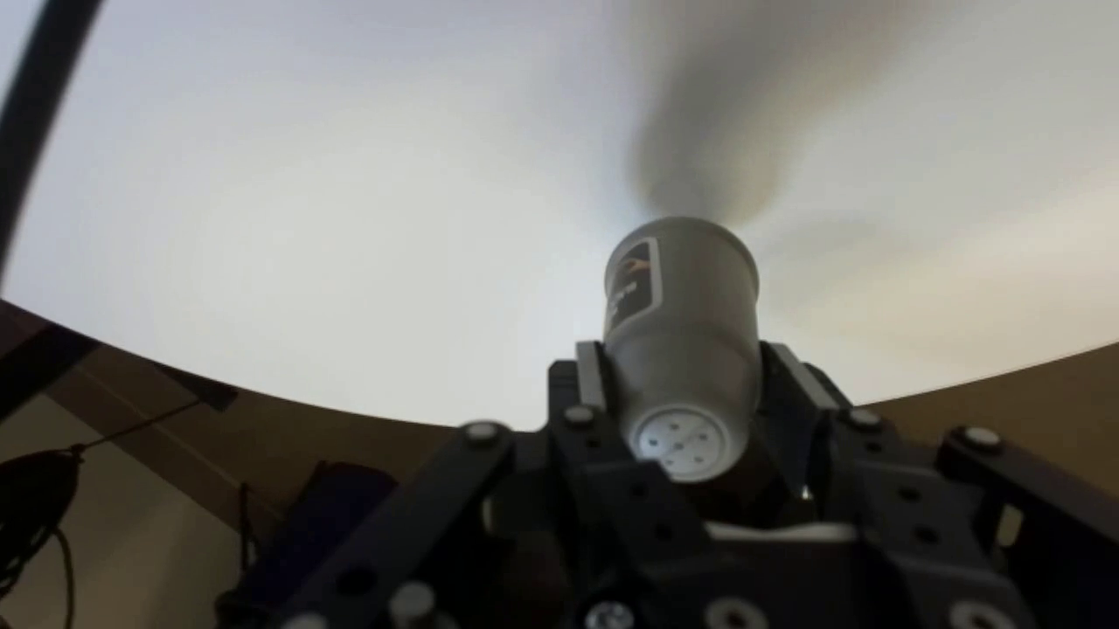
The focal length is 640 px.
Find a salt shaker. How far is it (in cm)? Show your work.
Position in the image: (685, 307)
Edge pixels: (606, 353), (759, 347)
Apparent size = sqrt((759 - 606)**2 + (353 - 347)**2) = 153 px
True size ~ 3.7 cm
Depth = focal length * true size / apparent size = 640 * 3.7 / 153 = 15.5 cm
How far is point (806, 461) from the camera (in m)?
0.136
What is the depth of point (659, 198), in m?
0.225
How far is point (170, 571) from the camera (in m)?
1.731
